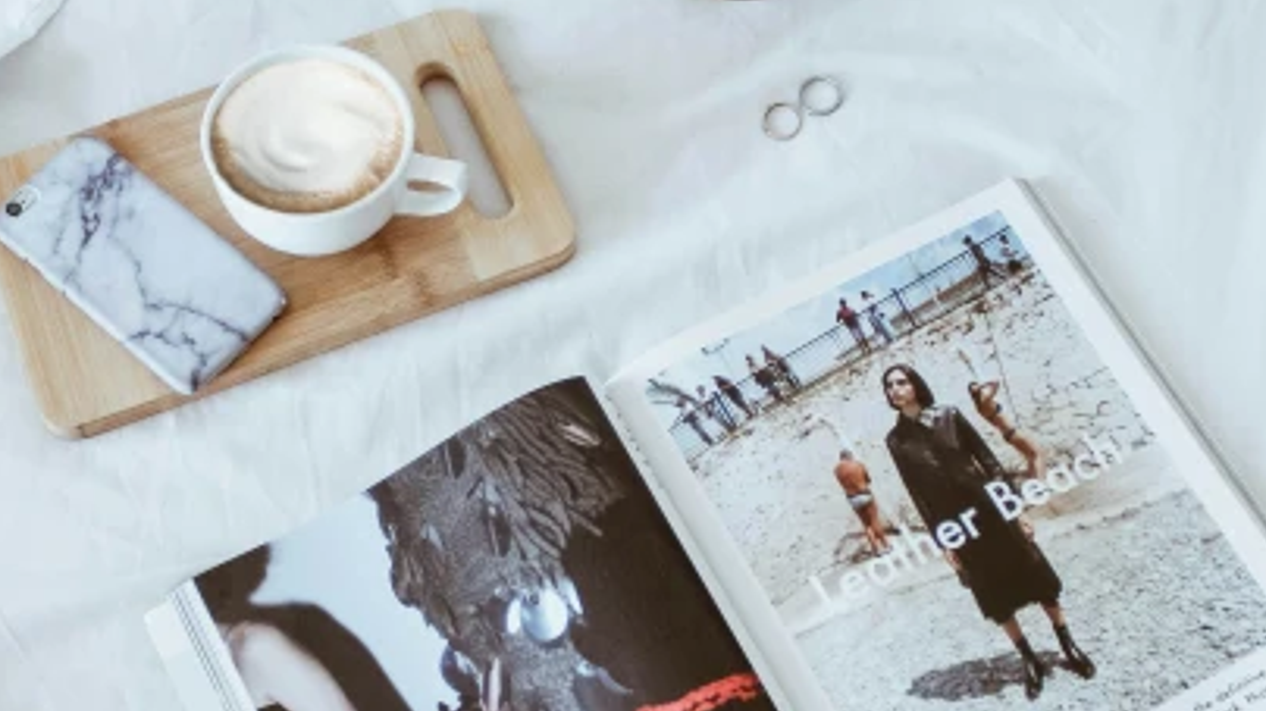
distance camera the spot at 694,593 115.6 centimeters
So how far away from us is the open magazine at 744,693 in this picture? 113.9 centimeters
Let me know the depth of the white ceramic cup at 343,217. 117.2 centimeters
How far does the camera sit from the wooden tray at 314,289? 120.8 centimeters
